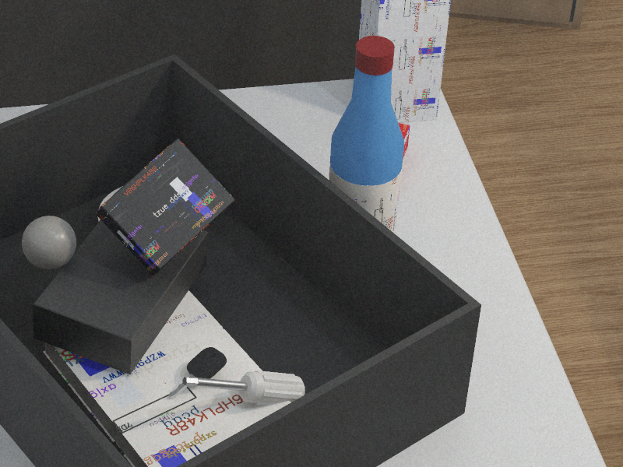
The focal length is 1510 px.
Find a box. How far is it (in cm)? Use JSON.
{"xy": [114, 300], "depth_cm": 118.6}
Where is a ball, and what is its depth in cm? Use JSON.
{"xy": [48, 242], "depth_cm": 118.4}
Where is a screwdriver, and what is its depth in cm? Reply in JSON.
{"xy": [257, 387], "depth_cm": 114.9}
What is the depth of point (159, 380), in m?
1.179
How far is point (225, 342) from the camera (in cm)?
121.4
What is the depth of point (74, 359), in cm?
119.2
